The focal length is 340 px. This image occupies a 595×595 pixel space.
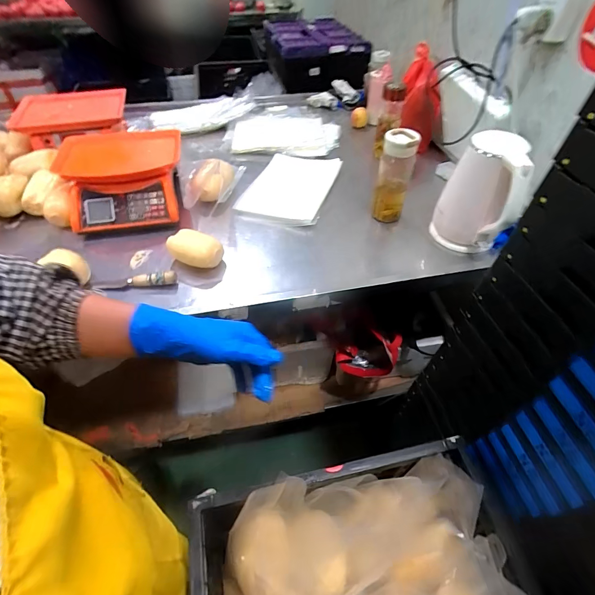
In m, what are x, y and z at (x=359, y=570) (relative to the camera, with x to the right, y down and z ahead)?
(0.078, 0.343, 0.430)

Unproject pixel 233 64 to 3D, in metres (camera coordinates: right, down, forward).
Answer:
(-0.336, -1.218, 1.787)

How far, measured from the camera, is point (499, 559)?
0.42m

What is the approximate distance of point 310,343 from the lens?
1001 millimetres

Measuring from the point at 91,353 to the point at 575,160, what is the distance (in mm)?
515

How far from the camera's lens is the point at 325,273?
68.8cm

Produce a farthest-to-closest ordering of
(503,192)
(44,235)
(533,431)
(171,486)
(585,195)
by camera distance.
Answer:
(171,486) → (44,235) → (503,192) → (533,431) → (585,195)

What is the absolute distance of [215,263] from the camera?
2.431 feet

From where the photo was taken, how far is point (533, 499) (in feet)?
1.35

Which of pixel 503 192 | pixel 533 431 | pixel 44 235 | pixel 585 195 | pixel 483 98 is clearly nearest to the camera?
pixel 585 195

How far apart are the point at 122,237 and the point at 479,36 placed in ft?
3.42

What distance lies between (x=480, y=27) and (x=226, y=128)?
0.80m

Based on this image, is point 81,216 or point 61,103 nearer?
point 81,216

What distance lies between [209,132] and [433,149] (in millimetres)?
764

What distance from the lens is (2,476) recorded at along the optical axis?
0.619 ft

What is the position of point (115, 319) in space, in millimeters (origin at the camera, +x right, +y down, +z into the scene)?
(-198, 24, 373)

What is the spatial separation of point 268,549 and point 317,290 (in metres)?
0.41

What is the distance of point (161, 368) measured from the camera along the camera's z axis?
1287 millimetres

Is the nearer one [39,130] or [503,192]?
[503,192]

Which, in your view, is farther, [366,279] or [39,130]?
[39,130]

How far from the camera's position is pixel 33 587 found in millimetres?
177

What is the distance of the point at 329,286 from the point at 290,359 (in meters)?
0.43

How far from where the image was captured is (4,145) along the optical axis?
1004 mm
